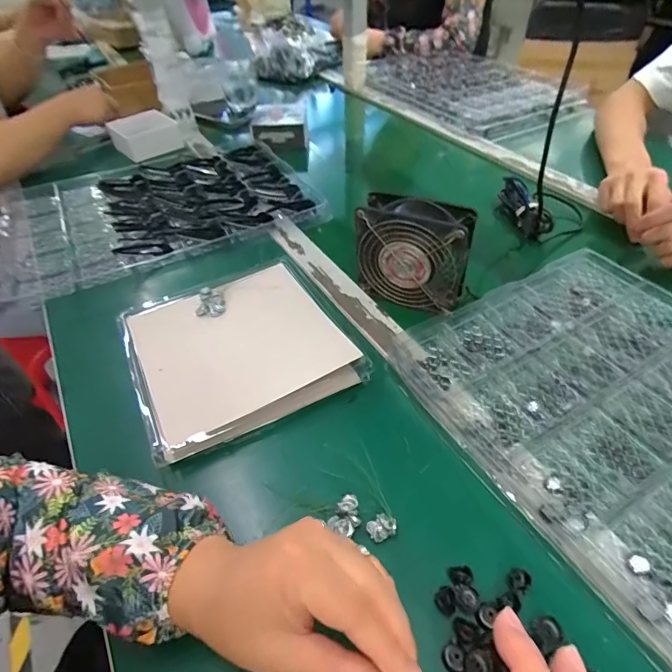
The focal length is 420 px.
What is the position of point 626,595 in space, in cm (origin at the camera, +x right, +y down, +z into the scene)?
(19.2, 17.1, 27.6)

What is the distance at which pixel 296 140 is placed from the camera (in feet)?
2.807

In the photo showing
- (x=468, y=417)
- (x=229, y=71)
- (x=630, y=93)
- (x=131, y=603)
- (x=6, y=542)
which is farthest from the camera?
(x=229, y=71)

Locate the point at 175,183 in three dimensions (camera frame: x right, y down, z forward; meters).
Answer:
(-0.275, -0.260, 0.733)

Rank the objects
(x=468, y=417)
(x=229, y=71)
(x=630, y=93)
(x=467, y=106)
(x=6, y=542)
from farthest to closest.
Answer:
1. (x=229, y=71)
2. (x=467, y=106)
3. (x=630, y=93)
4. (x=468, y=417)
5. (x=6, y=542)

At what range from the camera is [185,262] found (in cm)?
58.3

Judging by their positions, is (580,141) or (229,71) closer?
(580,141)

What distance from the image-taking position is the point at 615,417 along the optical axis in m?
0.372

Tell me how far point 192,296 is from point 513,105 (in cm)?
83.9

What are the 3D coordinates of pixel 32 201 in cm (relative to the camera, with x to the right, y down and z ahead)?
(-50.9, -22.5, 71.4)

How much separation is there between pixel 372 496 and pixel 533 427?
0.491 feet

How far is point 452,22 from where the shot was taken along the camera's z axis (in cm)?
131.4

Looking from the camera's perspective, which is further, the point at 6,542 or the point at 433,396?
the point at 433,396

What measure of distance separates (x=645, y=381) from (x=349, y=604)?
0.363 metres

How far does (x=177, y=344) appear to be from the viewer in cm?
48.0

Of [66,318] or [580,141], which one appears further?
[580,141]

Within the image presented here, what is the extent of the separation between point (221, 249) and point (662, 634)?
0.587 metres

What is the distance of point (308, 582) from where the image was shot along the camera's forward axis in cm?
19.1

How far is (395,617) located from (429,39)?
1.516 meters

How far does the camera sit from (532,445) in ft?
1.144

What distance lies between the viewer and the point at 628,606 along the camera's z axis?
10.71 inches

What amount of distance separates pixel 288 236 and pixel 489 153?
45.0 cm

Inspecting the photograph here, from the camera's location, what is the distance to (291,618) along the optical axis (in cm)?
19.2
